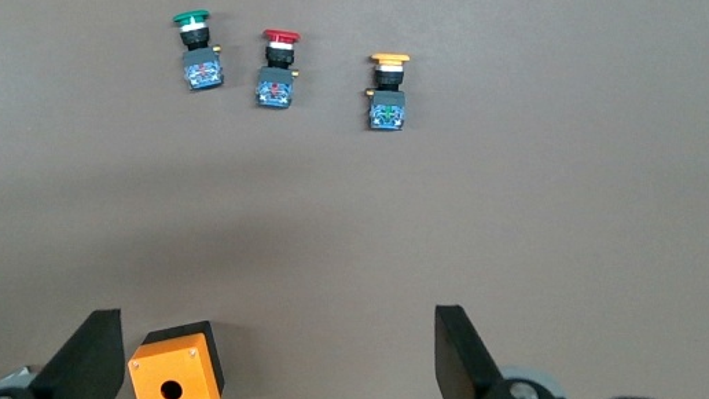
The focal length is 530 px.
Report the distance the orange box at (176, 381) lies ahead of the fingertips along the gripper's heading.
33.8 cm.

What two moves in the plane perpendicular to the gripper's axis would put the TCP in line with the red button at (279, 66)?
The in-plane displacement from the gripper axis to the red button at (279, 66) amounts to 2.1 cm left and 7.3 cm up.

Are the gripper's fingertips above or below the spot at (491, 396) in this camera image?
The gripper's fingertips appear above the spot at (491, 396) in the camera image.

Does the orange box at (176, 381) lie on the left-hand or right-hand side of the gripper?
Left, as far as I can tell.

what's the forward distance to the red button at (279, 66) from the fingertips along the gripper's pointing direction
Around 39.9 cm forward.

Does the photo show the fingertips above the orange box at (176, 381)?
Yes.

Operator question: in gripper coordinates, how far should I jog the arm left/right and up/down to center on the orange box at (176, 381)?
The gripper should go 12.3 cm left and 23.8 cm down.

